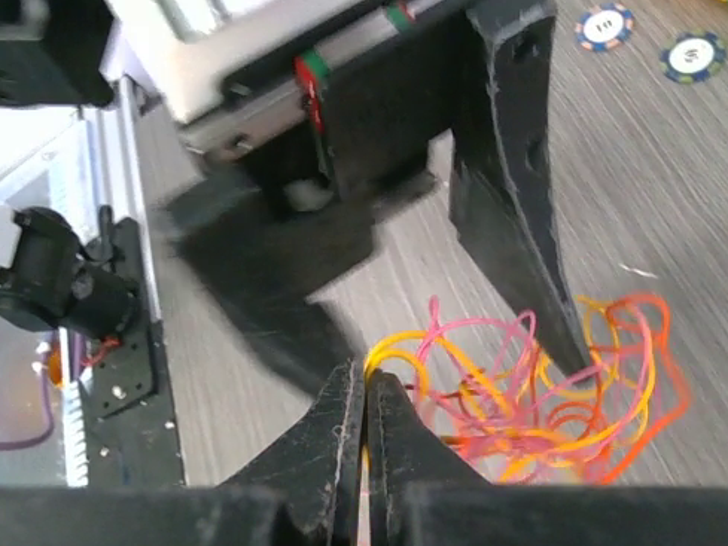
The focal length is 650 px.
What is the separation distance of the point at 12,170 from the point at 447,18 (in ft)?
2.661

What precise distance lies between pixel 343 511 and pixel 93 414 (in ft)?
1.884

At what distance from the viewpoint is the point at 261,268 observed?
160 millimetres

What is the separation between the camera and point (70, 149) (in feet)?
2.533

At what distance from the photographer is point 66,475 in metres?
0.575

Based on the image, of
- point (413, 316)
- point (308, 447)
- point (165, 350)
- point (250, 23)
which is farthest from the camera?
point (165, 350)

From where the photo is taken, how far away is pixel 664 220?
0.407m

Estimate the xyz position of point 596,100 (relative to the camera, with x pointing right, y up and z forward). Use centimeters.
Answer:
(16.7, 12.3, 46.4)

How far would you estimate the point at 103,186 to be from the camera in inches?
28.15

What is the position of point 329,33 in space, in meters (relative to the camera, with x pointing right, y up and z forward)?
(-0.008, 0.055, 0.152)

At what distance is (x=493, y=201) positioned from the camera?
19.0 centimetres

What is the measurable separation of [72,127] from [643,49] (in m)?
0.641

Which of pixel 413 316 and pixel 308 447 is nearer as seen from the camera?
pixel 308 447

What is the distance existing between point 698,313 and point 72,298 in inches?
18.81

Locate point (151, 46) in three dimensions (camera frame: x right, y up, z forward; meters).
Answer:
(-0.048, 0.051, 0.149)

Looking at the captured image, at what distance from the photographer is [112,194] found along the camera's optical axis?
703mm

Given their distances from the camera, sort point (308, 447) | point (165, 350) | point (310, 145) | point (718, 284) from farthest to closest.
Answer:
point (165, 350) → point (718, 284) → point (310, 145) → point (308, 447)

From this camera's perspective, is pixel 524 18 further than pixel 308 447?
Yes

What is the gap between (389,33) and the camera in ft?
0.493

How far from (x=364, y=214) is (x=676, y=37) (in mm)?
359

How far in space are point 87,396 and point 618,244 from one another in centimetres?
47.9

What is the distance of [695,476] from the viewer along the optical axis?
1.129ft

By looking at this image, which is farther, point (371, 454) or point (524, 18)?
point (524, 18)
